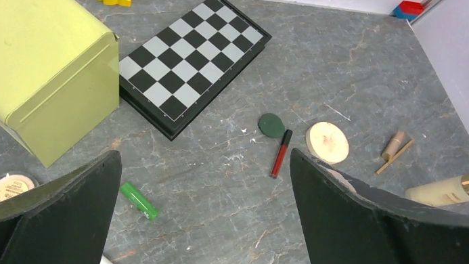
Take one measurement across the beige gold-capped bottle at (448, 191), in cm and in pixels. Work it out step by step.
Real size ≈ 4.3 cm
Endpoints: (446, 179), (451, 204)
Size in pixels = √((451 - 446)² + (204 - 179)²) = 25 px
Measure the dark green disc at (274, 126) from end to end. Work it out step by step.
Real size ≈ 5.4 cm
Endpoints: (259, 119), (284, 131)
Size in pixels = √((284 - 259)² + (131 - 119)²) = 28 px
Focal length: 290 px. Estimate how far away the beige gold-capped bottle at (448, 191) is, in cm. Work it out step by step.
Depth = focal length · real size / size in pixels = 290 · 4.3 / 25 = 49.9 cm
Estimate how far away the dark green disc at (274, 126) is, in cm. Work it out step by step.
Depth = focal length · real size / size in pixels = 290 · 5.4 / 28 = 55.9 cm
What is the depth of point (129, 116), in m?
0.50
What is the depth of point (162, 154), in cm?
49.1
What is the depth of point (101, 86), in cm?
39.8
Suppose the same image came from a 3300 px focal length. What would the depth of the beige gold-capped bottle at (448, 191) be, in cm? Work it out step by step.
Depth = focal length · real size / size in pixels = 3300 · 4.3 / 25 = 567.6 cm
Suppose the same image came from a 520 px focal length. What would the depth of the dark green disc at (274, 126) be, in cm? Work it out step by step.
Depth = focal length · real size / size in pixels = 520 · 5.4 / 28 = 100.3 cm
